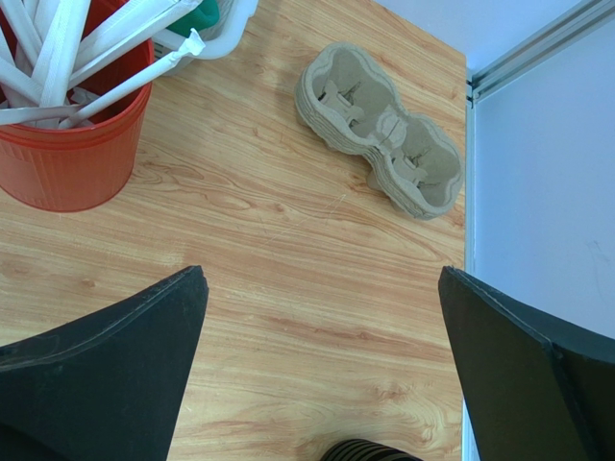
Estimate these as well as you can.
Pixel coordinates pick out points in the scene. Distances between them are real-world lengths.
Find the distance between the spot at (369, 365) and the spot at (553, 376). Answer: 14.8in
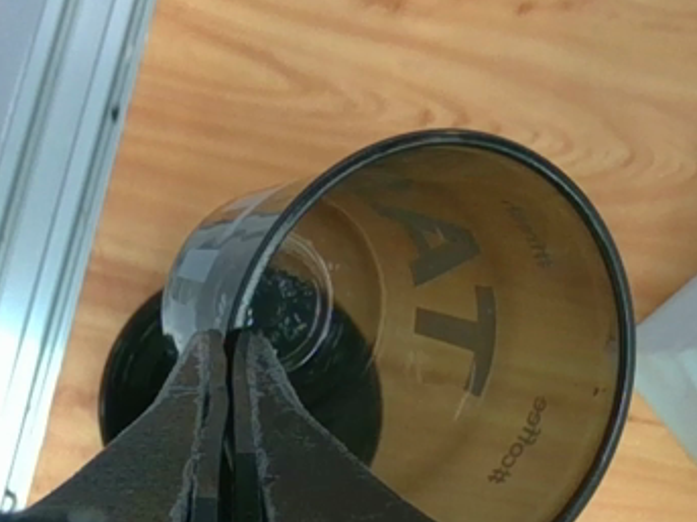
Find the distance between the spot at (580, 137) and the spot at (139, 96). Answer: 8.5in
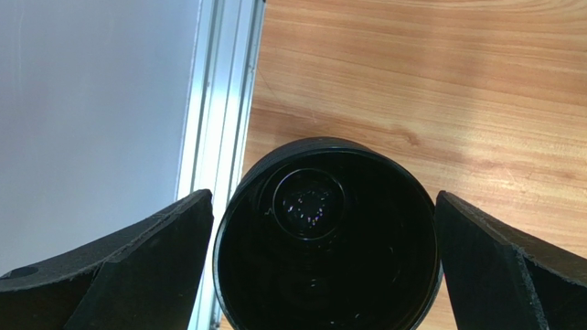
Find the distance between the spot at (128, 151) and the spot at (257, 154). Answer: 3.2in
